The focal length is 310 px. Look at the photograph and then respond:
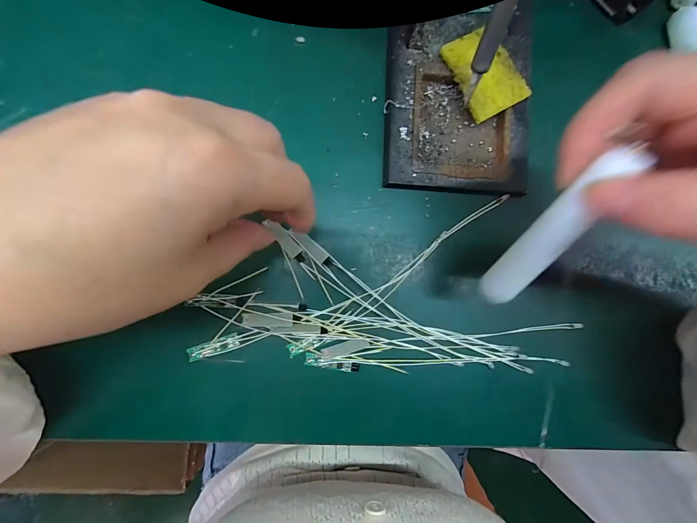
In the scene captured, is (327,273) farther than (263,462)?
No

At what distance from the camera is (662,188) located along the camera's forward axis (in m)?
0.108

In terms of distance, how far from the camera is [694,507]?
291mm

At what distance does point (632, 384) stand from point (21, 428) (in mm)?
358

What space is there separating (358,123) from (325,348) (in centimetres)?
15.7

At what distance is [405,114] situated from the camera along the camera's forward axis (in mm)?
209

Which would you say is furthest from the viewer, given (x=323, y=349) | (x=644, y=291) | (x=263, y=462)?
(x=263, y=462)

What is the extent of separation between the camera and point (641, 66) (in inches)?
4.41

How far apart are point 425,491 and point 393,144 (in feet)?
0.861

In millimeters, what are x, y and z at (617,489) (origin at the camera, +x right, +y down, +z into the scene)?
(324, 275, 374)

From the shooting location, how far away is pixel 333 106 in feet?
0.706

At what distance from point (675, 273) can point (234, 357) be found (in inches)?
13.23

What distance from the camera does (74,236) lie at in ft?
0.253

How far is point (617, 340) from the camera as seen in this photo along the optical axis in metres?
0.224

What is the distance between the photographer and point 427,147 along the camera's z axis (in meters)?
0.220

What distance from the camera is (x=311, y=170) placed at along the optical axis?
0.211 m

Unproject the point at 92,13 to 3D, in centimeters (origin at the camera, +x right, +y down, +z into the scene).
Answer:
(-16.4, -15.9, 19.9)

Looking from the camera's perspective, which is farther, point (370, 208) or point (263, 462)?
point (263, 462)

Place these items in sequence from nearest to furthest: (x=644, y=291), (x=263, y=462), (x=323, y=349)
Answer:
(x=323, y=349) < (x=644, y=291) < (x=263, y=462)

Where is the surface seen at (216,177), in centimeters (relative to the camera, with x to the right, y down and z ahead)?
(-4.0, -2.5, 9.3)

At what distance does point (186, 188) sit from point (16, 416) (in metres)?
0.149

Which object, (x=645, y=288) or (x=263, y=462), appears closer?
(x=645, y=288)

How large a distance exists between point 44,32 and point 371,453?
0.410 meters
